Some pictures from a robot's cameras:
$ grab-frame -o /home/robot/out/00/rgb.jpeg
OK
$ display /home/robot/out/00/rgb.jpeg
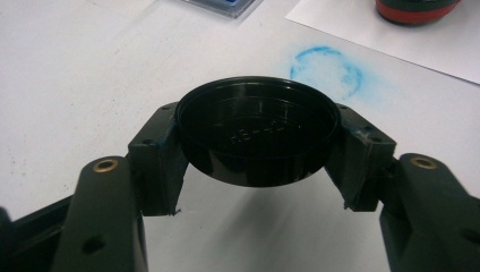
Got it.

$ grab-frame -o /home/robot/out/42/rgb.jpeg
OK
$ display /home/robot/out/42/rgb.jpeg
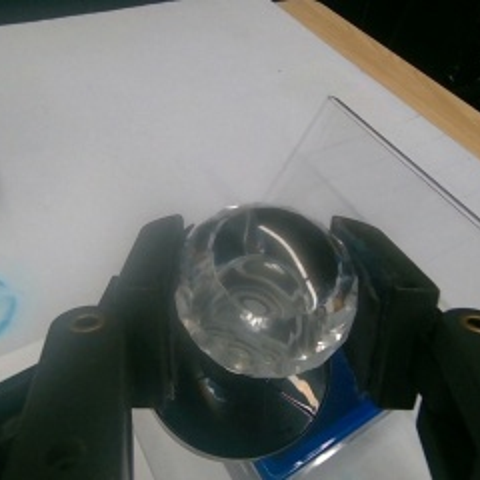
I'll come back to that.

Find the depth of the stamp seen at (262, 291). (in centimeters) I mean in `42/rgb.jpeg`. 8.7
